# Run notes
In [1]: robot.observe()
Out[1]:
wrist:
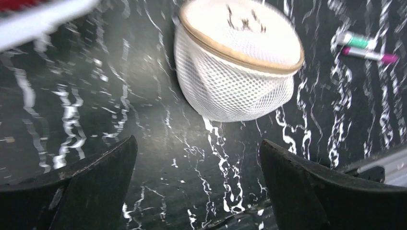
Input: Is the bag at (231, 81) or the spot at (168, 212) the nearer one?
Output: bag at (231, 81)
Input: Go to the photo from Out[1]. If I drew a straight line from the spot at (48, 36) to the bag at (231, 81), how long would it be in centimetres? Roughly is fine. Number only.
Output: 24
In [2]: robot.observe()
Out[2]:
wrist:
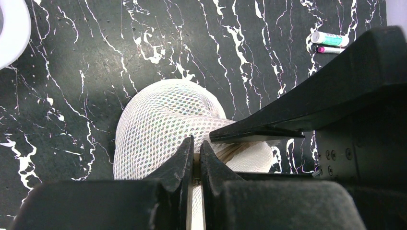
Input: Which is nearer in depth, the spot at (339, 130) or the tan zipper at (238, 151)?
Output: spot at (339, 130)
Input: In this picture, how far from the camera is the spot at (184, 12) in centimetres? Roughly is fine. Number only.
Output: 28
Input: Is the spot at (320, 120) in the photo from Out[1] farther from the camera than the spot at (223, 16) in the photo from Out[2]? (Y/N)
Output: Y
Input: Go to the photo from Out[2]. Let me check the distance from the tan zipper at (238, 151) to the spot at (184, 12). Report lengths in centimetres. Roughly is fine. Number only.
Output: 21
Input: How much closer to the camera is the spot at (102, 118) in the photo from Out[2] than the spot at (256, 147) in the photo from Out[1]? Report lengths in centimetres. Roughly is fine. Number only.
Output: 11
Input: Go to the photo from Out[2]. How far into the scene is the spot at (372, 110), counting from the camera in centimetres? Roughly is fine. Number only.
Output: 9
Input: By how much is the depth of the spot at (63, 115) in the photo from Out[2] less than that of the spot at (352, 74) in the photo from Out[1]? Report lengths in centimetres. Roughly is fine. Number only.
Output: 17
